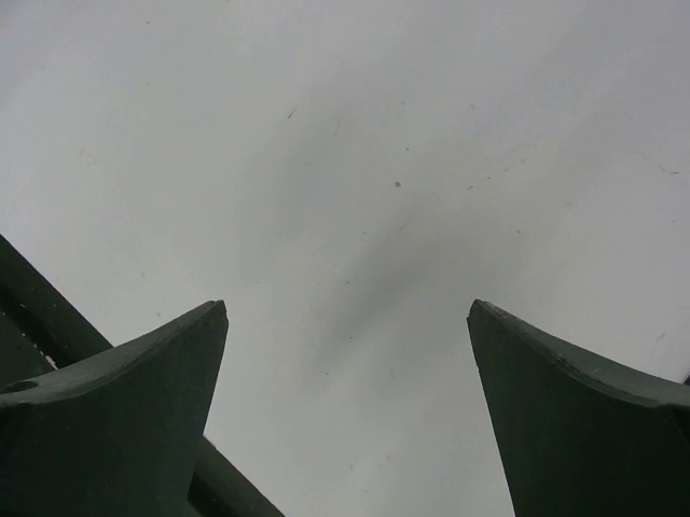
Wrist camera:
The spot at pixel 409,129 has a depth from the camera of 33.8 cm.
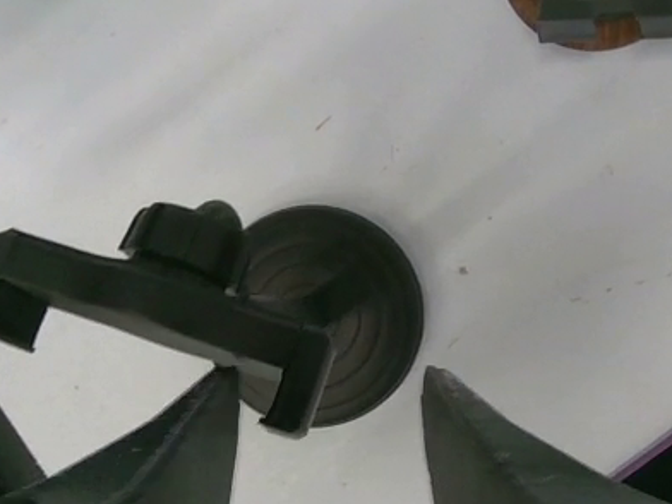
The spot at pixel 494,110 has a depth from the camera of 34.4 cm.
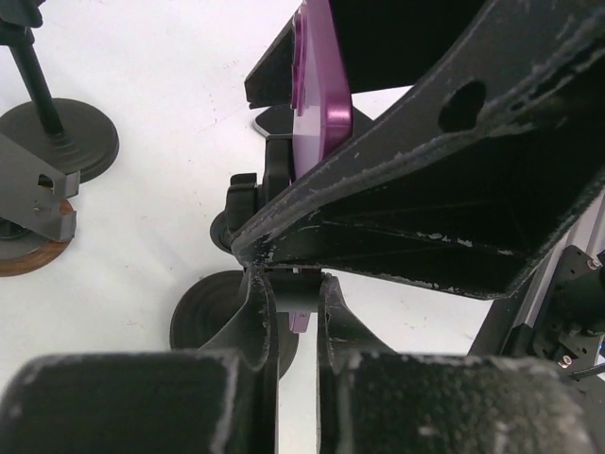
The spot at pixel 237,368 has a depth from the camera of 4.2 cm.
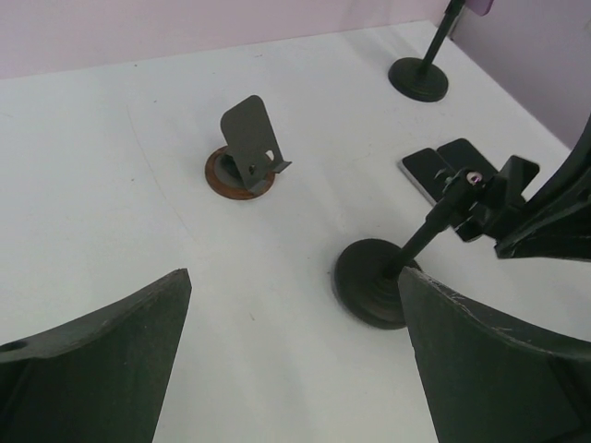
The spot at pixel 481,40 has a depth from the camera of 78.3 cm.
